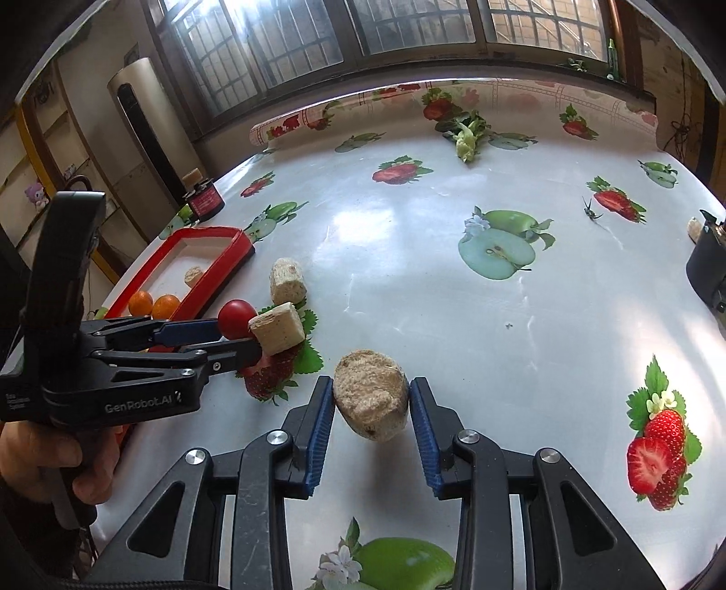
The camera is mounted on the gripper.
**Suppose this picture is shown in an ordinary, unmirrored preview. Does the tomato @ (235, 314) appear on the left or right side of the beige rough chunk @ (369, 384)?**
Left.

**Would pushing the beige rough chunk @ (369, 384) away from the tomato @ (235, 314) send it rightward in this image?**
Yes.

